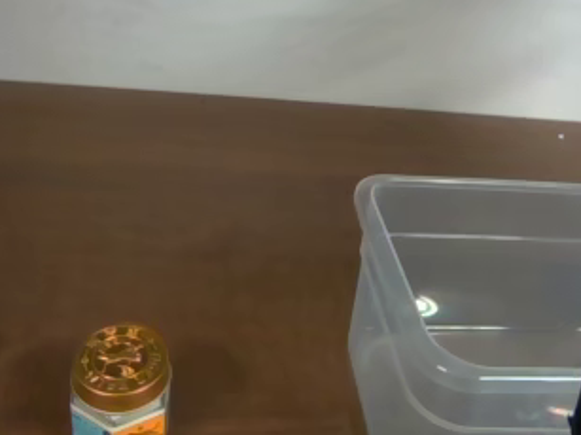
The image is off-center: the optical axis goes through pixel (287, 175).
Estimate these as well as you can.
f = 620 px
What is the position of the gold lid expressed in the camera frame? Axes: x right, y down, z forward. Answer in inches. (-2.6, 3.0, 9.7)
